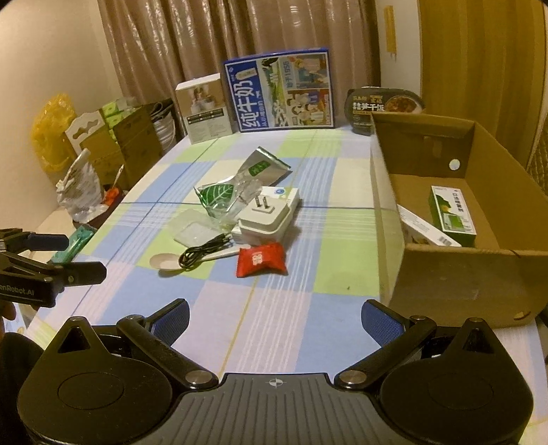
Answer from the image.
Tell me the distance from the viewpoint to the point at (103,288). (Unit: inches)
I'd estimate 14.4 in.
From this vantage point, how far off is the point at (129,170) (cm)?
The camera is 119.1 cm from the point at (129,170).
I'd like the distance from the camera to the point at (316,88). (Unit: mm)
It's about 618 mm away.
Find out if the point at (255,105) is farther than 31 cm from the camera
yep
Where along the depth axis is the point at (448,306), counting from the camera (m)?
The camera is 0.201 m from the point at (448,306).
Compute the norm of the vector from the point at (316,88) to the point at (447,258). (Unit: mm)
It's about 587 mm.
